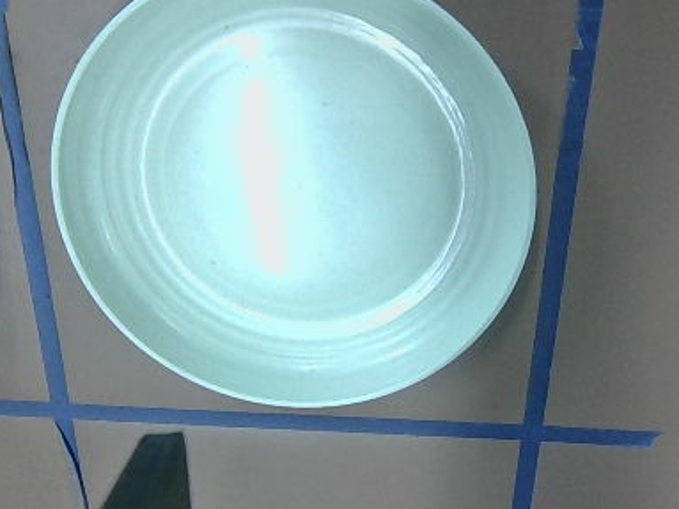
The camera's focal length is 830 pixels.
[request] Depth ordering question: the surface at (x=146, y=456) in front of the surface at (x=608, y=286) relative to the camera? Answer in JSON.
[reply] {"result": true}
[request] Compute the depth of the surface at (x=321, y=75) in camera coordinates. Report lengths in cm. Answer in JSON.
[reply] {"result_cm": 33.3}
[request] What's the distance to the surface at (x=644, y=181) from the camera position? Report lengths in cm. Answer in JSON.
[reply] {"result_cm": 34.7}
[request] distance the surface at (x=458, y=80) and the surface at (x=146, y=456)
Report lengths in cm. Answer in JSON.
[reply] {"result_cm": 22.6}
